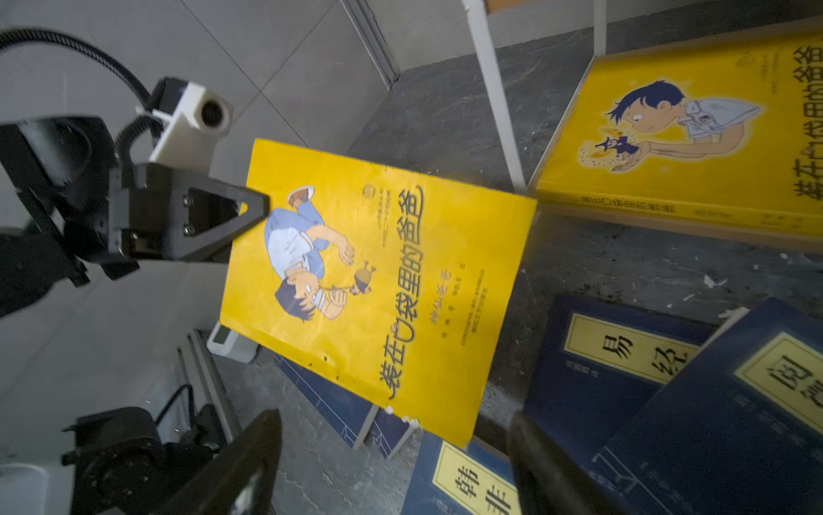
Relative to the cartoon boy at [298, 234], is a rightward gripper move in the camera view a move away from or toward it? away from
If objects are stored in an array ordered by image column, with index 0 at the left, which gets the last index: the navy book at [721, 446] or the cartoon boy? the navy book
Asked to hand over the right-hand one of the two as seen in the picture, which would you give, the navy book at [721, 446] or the yellow book at [370, 283]? the navy book
